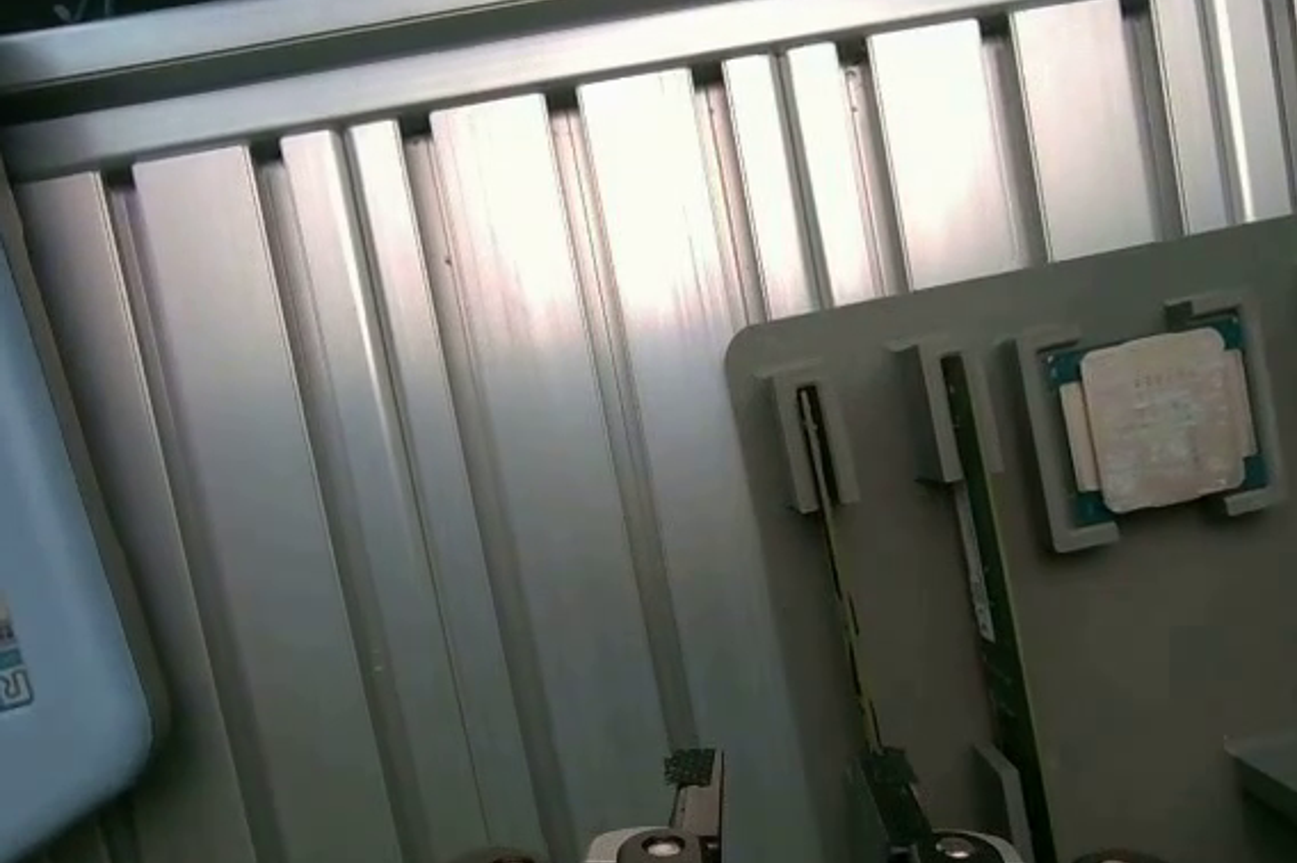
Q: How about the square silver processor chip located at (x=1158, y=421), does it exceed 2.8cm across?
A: Yes
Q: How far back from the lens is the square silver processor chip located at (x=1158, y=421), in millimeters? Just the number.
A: 231
